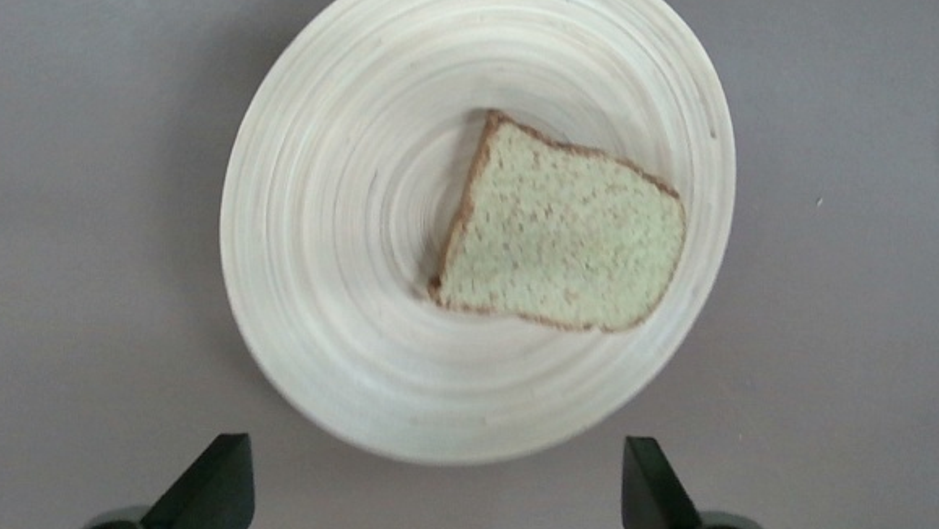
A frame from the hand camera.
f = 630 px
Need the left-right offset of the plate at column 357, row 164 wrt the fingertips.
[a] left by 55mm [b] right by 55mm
a
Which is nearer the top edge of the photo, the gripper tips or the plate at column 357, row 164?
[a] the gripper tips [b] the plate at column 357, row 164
b
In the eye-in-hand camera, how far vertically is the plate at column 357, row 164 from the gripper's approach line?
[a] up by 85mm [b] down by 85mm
a
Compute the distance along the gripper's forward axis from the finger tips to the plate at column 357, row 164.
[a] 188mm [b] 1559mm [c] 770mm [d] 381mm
a
